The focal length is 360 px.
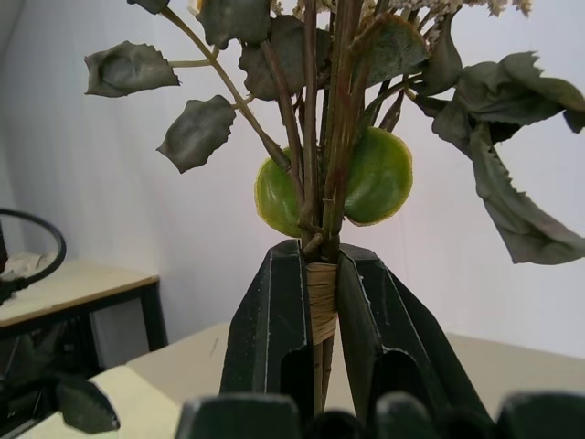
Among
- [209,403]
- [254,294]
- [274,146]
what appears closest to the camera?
[209,403]

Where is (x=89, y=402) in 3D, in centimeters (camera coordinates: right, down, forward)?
(-11.1, 10.2, 19.7)

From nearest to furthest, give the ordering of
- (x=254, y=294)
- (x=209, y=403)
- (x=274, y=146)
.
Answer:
(x=209, y=403) → (x=254, y=294) → (x=274, y=146)

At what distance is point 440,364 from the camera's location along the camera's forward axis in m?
0.060

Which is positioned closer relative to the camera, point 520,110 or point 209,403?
point 209,403

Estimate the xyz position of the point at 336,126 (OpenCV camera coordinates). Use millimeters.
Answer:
(12, -23, 90)

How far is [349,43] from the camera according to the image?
3.34 inches

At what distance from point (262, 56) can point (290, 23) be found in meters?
0.011

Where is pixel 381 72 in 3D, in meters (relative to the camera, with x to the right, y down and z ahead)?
(0.023, -0.037, 0.090)

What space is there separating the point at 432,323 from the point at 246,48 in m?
0.081

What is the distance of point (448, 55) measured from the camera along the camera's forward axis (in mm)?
93

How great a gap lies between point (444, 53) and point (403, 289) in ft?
0.208

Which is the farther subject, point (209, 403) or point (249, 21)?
point (249, 21)

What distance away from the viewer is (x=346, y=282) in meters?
0.084

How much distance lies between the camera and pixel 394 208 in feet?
0.328

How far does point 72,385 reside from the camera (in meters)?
0.205

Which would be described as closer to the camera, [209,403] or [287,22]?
[209,403]

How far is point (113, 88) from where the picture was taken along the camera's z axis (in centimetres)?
10.6

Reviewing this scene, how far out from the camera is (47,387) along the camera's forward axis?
0.214 metres

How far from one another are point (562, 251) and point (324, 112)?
0.211 feet

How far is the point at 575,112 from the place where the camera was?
8.6 cm

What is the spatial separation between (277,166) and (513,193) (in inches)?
2.37
